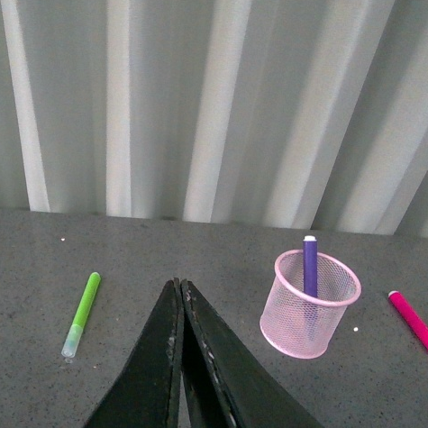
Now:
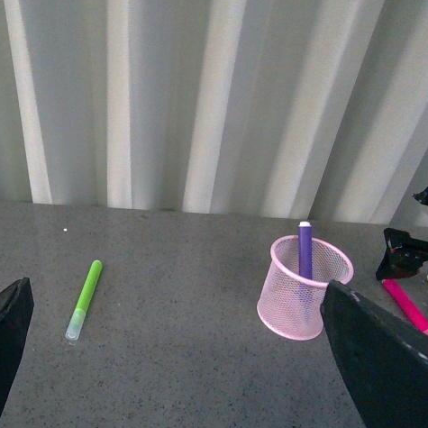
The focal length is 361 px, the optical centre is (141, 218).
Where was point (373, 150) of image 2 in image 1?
[379, 159]
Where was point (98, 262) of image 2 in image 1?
[96, 274]
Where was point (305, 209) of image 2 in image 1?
[308, 219]
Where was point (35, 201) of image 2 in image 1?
[32, 209]
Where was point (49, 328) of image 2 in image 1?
[44, 344]
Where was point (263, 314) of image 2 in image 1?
[266, 331]
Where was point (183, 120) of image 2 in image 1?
[184, 127]
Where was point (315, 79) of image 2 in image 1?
[321, 87]
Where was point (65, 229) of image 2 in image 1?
[63, 238]
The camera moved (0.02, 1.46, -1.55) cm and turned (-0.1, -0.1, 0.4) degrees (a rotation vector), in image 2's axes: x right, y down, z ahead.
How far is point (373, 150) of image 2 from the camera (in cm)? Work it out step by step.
Same point in image 1: (379, 159)
Lens distortion: small
Corrected for the turn = (379, 159) rotated by (0.1, 0.1, -0.4) degrees = (380, 157)
Disparity in x = 380 - 373 = 7 px, too small to triangulate
Estimated depth ~ 61.5 cm
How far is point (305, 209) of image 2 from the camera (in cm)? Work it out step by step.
Same point in image 1: (308, 219)
Lens distortion: small
Corrected for the turn = (308, 219) rotated by (0.1, 0.1, -0.4) degrees = (309, 217)
Disparity in y = 217 - 209 = 8 px, too small to triangulate
Estimated depth ~ 68.6 cm
